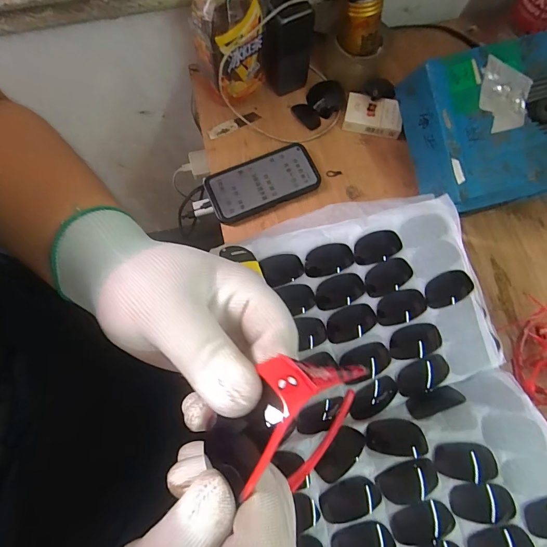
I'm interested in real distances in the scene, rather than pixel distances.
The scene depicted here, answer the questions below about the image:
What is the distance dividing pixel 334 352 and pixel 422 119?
33.1 centimetres

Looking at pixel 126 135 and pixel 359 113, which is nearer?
pixel 359 113

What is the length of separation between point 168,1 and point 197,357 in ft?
1.780

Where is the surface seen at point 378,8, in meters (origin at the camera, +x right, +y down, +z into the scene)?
(0.148, -0.375, 0.496)

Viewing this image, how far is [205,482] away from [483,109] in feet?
1.666

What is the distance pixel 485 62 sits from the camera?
43.4 centimetres

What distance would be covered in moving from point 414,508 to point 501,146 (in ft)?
1.406

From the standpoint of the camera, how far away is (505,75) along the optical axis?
43.8 centimetres

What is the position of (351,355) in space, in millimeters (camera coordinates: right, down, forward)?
(84, 88, 375)

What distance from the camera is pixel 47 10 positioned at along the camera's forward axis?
0.461 metres

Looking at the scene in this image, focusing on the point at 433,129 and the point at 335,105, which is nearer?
the point at 433,129

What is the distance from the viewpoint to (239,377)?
141mm

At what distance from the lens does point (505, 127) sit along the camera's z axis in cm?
44.2

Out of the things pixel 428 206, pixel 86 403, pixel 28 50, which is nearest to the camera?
pixel 86 403

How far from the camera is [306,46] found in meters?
0.520

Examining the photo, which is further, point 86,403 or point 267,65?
point 267,65

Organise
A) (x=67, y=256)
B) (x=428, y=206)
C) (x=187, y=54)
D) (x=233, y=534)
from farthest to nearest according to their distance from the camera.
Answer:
(x=187, y=54) → (x=428, y=206) → (x=67, y=256) → (x=233, y=534)

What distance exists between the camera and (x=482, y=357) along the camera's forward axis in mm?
357

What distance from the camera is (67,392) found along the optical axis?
0.826ft

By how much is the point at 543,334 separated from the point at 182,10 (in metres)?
0.662

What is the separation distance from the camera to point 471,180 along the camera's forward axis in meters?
0.432

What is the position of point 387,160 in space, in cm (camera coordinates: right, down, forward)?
(17.9, -17.8, 55.2)

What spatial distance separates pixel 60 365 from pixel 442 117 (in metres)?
0.476
